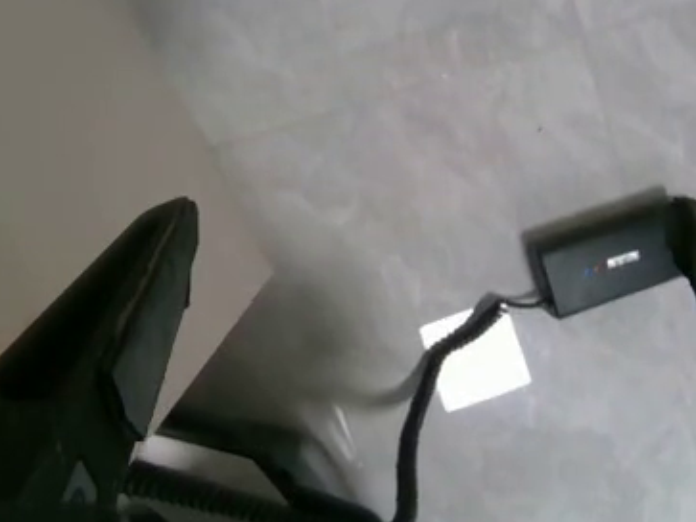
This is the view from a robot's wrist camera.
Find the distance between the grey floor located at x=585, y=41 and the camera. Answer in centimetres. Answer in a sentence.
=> It's about 78.9 cm away.
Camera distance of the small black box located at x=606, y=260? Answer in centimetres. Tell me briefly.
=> About 78.5 cm from the camera.
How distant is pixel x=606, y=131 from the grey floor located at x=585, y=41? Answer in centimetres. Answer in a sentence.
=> It comes to 12.1 cm.
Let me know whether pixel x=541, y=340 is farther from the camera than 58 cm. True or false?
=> True.
